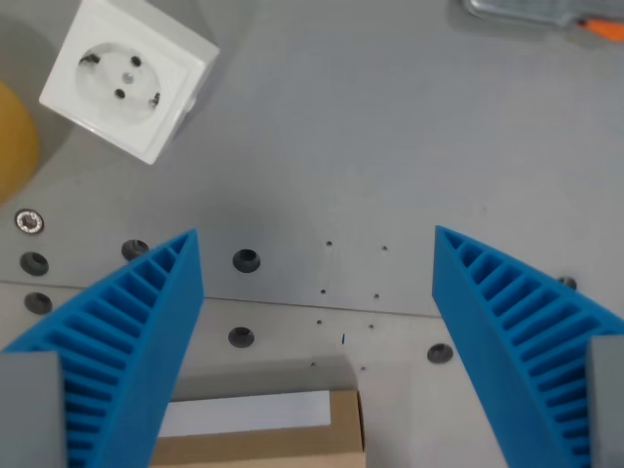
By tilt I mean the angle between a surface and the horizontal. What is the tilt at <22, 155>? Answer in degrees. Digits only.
89
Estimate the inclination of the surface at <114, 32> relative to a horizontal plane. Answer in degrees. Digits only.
7
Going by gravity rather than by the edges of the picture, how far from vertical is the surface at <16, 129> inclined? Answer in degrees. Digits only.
1
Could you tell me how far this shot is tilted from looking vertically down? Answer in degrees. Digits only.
26
